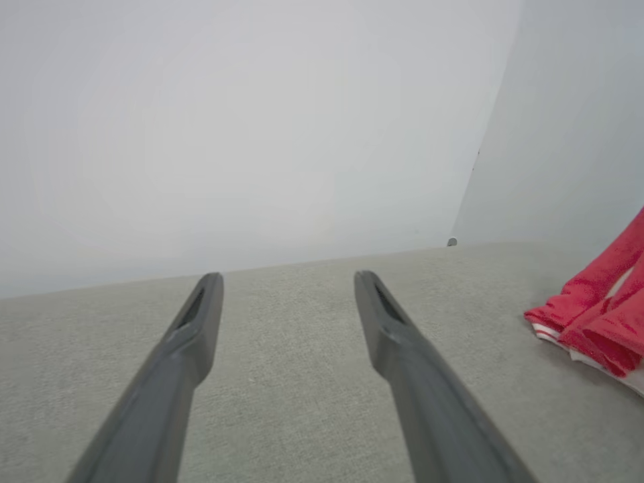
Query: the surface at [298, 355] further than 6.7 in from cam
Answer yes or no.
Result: Yes
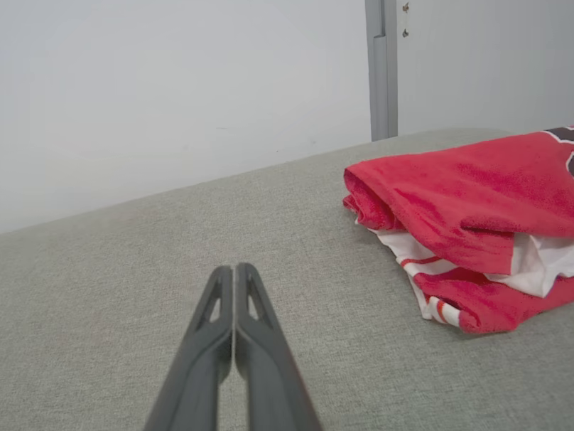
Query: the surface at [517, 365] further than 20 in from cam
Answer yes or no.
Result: No
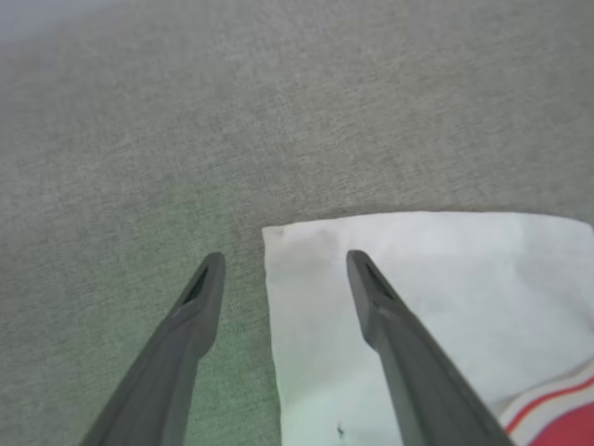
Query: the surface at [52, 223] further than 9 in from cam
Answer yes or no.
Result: No
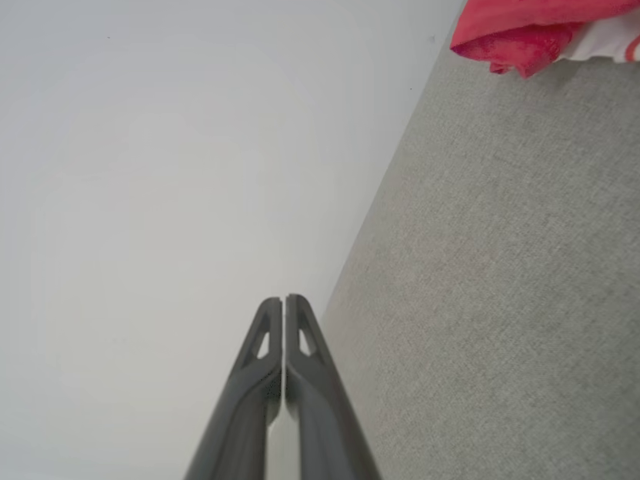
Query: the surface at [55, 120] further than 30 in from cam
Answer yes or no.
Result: No
